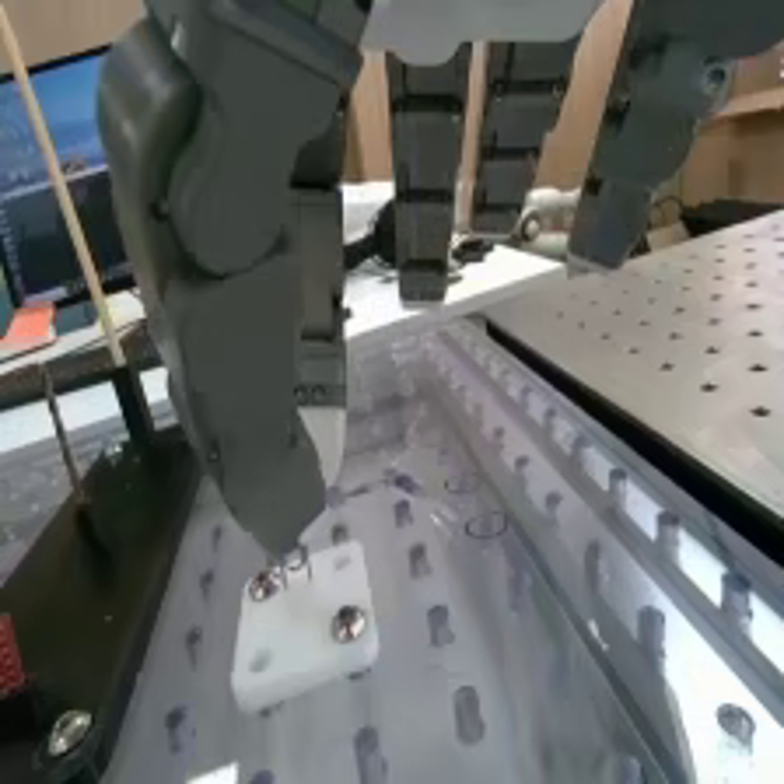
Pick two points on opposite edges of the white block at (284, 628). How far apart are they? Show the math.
Real size: about 4.0 cm
Edge pixels: (237, 637), (371, 613)
Size in pixels = sqrt((371 - 237)^2 + (637 - 613)^2) = 136 px
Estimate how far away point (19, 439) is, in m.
0.61
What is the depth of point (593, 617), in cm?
13.0
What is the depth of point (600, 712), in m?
0.11
